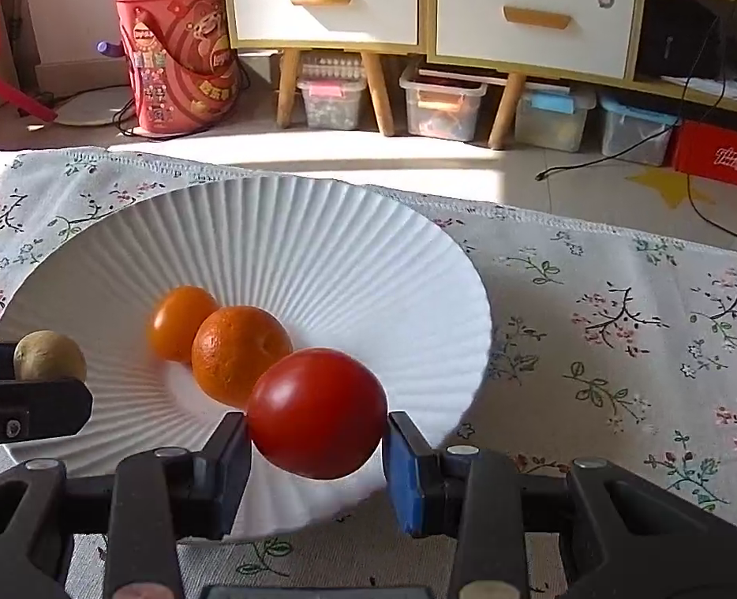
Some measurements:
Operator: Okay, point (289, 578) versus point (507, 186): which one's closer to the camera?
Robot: point (289, 578)
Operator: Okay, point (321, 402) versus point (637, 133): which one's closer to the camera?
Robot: point (321, 402)
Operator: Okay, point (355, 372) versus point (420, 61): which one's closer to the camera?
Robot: point (355, 372)
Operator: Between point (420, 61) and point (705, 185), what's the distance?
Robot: 24.9 inches
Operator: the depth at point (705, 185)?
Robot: 41.0 inches
